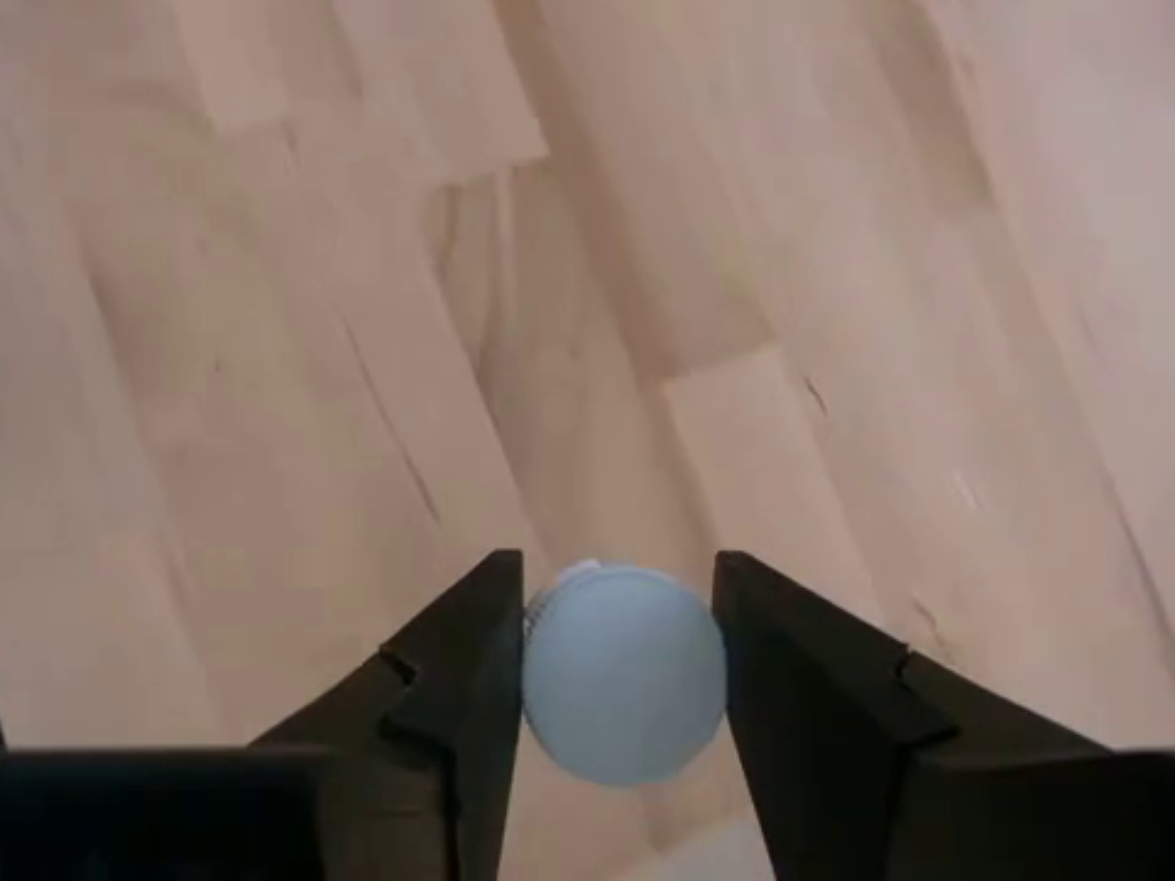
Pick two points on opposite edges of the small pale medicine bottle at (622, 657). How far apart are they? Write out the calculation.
True span ~ 2.7 cm
Endpoints: (622, 564), (622, 786)
Apparent span = 786 - 564 = 222 px
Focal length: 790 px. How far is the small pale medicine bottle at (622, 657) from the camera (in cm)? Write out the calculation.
Distance = focal length * true span / apparent span = 790 * 2.7 / 222 = 9.6 cm
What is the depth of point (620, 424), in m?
0.24
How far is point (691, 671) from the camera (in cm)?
9.8
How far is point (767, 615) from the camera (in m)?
0.09
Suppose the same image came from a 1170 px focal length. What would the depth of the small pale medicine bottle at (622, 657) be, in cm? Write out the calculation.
Distance = focal length * true span / apparent span = 1170 * 2.7 / 222 = 14.2 cm
